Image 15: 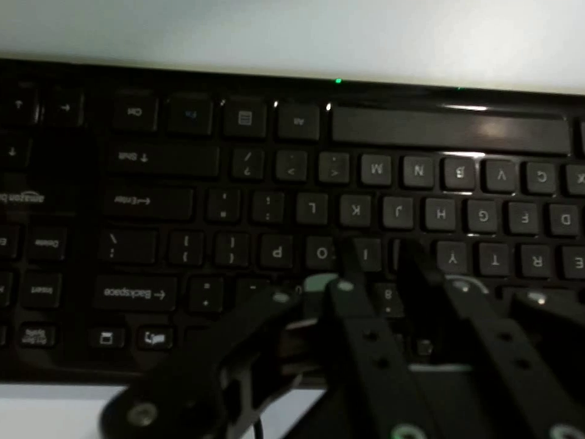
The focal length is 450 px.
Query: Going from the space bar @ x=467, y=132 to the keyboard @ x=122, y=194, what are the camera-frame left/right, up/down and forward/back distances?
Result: 151 millimetres left, then 29 millimetres down, then 16 millimetres back.
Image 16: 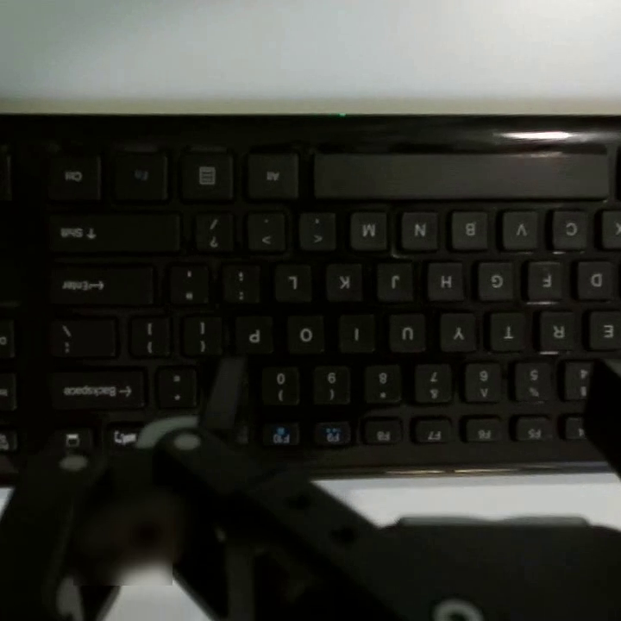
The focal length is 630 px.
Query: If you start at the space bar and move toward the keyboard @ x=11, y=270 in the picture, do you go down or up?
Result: Down.
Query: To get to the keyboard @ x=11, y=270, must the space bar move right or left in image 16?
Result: Left.
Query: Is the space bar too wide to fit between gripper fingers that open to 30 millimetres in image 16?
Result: Nope.
